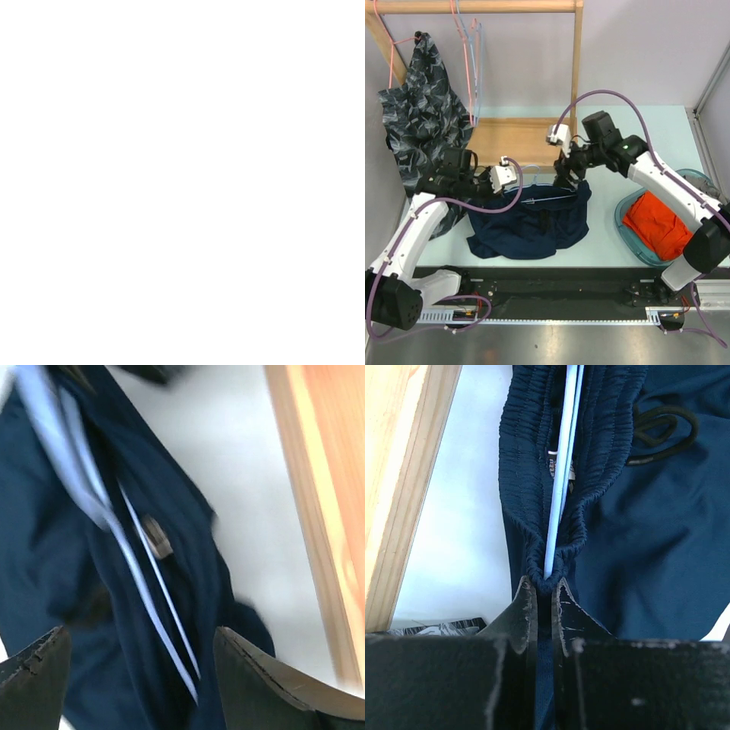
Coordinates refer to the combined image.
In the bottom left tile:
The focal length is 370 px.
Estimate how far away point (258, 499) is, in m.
0.384
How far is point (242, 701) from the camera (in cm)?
10.7
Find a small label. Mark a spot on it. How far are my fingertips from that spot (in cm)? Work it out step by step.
Where the fingertips would meet: pixel (141, 634), depth ≈ 14.9 cm
Small label: pixel (157, 537), depth ≈ 30.7 cm
Ahead = object depth - fingertip depth = 30.7 - 14.9 = 15.8 cm
Right of the fingertips ≈ 1.2 cm
Down from the fingertips ≈ -6.3 cm
Total distance = √(ahead² + right² + down²) = √(15.8² + 1.2² + (-6.3)²) = 17.1 cm
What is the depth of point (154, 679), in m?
0.307
